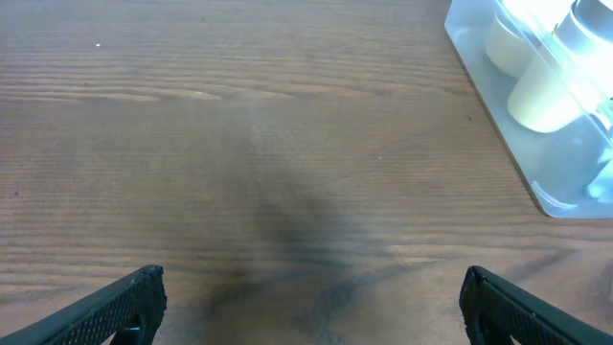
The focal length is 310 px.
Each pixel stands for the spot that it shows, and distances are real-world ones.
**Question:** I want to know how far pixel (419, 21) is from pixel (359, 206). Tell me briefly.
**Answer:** It's about 12.2in.

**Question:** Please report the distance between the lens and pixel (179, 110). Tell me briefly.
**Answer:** Depth: 12.0in.

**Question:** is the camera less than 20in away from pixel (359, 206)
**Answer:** yes

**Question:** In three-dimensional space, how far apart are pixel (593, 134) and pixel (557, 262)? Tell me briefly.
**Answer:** I'd say 3.9in.

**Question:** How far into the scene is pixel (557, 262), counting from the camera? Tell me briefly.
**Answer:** Roughly 9.4in from the viewpoint.

